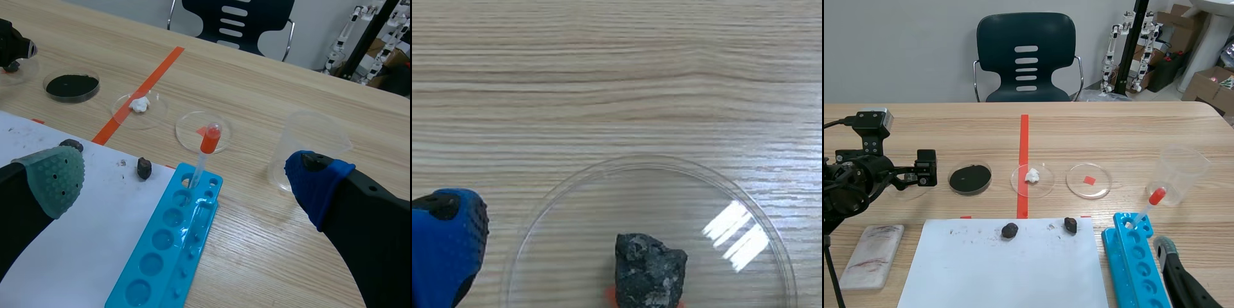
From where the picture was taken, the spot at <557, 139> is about one hundred eighty-five millimetres away.
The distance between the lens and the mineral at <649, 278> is one hundred forty-two millimetres.
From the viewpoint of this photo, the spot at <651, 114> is one hundred eighty-six millimetres away.
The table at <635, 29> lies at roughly two hundred two millimetres from the camera.
